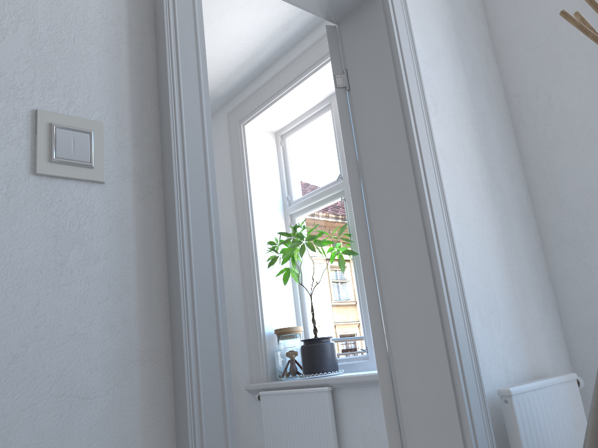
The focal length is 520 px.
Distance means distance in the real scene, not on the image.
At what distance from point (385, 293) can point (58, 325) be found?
1.06 m

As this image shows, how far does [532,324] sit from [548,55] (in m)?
1.13

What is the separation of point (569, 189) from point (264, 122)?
241cm

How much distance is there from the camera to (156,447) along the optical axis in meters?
0.93

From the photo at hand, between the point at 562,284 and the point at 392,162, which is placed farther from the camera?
the point at 562,284

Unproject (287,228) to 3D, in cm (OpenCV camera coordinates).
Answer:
(-9, 1, 395)

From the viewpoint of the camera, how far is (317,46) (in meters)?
3.32

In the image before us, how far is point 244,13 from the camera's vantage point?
10.3 ft

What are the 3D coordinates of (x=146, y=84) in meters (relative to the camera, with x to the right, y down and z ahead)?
(-0.33, -0.31, 1.12)

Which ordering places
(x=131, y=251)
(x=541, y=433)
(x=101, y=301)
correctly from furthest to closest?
(x=541, y=433), (x=131, y=251), (x=101, y=301)

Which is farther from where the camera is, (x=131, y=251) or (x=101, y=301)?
(x=131, y=251)

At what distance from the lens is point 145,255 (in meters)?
1.02

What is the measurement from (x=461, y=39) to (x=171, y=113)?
61.0 inches

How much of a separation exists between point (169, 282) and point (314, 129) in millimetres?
2988

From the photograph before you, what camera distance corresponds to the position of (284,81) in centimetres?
357

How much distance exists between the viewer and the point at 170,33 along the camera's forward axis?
1142 millimetres

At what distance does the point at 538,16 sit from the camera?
7.26 ft

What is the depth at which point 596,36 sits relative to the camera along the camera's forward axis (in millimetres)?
1363

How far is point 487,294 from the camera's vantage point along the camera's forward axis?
5.79 feet

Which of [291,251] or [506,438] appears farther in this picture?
[291,251]

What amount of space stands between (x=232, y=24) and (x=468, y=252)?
224 centimetres

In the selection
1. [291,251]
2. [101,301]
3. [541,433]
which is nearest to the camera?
[101,301]

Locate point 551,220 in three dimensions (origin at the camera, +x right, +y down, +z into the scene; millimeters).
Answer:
(1027, -33, 2107)
